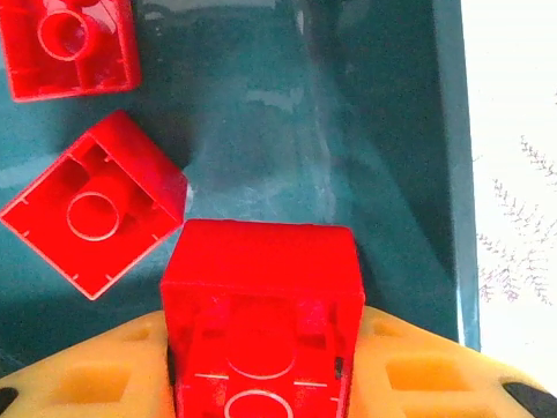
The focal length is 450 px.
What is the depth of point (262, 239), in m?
0.079
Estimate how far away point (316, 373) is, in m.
0.072
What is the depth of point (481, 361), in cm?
6.9
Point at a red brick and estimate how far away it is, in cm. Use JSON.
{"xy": [260, 290], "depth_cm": 6.9}
